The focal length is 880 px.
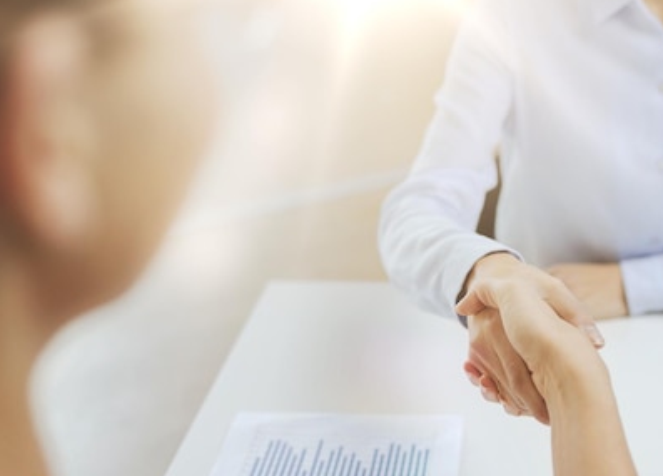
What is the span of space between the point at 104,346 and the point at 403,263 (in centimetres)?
35

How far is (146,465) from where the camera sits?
2.37ft

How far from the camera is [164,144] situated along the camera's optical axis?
21cm

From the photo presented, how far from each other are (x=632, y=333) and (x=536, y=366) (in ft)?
0.83

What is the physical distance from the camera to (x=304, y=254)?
0.97 metres

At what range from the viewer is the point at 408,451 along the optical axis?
0.66 metres

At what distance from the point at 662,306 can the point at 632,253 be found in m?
0.10

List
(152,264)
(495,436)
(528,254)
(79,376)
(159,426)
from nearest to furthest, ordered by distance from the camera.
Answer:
(152,264) → (79,376) → (495,436) → (528,254) → (159,426)

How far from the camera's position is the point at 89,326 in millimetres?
268

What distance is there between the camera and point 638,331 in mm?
748

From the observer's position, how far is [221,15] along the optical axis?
264mm

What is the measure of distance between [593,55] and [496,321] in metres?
0.36

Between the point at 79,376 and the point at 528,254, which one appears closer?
the point at 79,376

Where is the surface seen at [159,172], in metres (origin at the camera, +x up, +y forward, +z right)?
(0.02, 0.21, -0.04)

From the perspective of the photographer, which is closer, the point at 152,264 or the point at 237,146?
the point at 152,264

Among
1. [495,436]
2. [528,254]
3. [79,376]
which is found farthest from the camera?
[528,254]

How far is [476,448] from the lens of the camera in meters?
0.65

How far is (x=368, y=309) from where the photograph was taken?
842 mm

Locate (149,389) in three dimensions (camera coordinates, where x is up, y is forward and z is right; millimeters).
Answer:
(-180, 1062, -215)

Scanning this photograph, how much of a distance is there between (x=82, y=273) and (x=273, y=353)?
23.5 inches

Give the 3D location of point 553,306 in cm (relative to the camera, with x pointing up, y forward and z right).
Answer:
(-5, 59, 15)

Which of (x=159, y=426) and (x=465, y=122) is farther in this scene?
(x=159, y=426)

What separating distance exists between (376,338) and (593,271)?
21 centimetres
